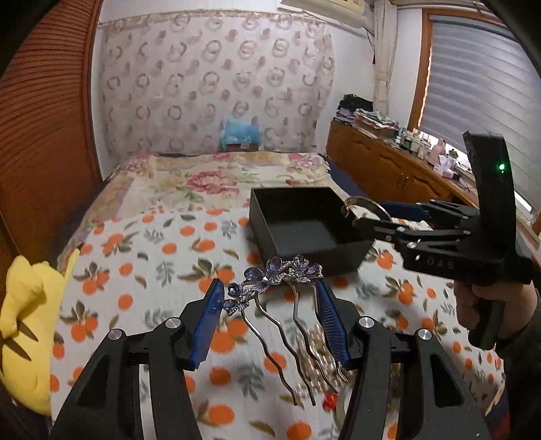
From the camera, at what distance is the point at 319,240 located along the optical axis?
304mm

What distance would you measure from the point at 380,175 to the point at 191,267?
5.544 feet

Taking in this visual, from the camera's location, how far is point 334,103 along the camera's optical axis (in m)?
1.90

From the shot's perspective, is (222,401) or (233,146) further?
(233,146)

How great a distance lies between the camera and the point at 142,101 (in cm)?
137.1

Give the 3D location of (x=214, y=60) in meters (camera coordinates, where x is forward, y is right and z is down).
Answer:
(1.351, -0.502, -1.525)

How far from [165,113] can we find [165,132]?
0.20 metres

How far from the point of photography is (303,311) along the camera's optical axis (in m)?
0.21

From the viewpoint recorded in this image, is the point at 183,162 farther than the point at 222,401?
Yes

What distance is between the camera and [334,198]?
30.6cm

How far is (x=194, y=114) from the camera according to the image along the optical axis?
1635 mm

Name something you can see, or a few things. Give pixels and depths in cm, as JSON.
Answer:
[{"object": "orange-print blanket", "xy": [142, 257], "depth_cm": 23.6}, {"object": "black box", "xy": [257, 217], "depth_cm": 26.3}, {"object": "hair comb", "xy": [277, 281], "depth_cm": 11.8}]

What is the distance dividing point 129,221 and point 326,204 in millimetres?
321

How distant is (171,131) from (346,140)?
172.6 cm

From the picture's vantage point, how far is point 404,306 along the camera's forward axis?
223mm

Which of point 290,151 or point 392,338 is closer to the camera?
point 392,338

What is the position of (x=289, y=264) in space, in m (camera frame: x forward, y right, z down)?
(0.124, 0.012, 0.021)

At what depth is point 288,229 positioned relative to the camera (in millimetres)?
312
